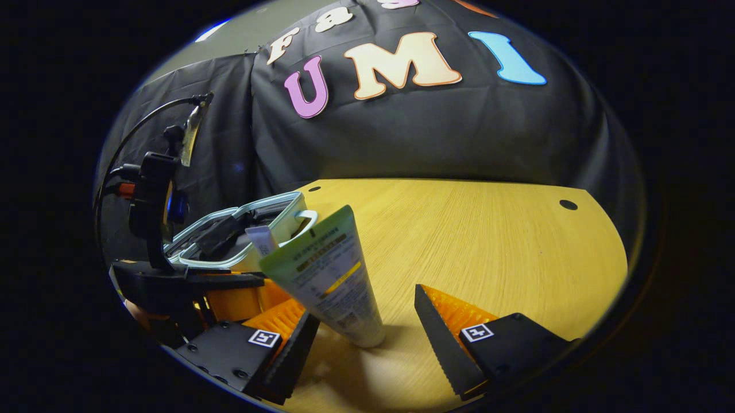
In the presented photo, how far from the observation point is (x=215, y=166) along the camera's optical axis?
2.399 feet

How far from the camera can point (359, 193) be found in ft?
1.90

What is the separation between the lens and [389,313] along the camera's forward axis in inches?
7.23

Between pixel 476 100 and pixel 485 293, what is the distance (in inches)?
21.18

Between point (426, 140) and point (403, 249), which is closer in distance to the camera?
point (403, 249)

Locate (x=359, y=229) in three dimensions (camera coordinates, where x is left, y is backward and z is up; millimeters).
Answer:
(17, -371, -37)

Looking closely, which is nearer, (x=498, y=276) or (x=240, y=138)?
(x=498, y=276)

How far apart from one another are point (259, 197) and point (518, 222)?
1237mm

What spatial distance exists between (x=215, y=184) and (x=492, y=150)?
126.2 cm

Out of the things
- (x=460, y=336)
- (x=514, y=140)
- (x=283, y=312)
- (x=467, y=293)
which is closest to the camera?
(x=460, y=336)

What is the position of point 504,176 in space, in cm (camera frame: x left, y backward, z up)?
(-41.8, -43.9, 12.5)

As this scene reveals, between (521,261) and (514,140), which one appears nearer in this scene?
(521,261)

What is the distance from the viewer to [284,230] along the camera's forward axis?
344 millimetres

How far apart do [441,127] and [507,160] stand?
0.23 metres

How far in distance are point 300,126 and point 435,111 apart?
583 mm

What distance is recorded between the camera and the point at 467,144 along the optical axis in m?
0.46

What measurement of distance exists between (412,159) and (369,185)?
180 millimetres

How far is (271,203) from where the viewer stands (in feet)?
1.57

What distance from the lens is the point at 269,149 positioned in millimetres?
894

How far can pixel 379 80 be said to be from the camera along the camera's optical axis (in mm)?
460

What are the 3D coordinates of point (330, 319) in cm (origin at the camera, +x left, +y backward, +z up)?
(2.3, -9.5, -7.5)

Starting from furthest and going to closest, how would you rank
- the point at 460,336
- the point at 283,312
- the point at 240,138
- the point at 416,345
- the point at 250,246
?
the point at 240,138 > the point at 250,246 > the point at 416,345 > the point at 283,312 > the point at 460,336

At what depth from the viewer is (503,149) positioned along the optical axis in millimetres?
396
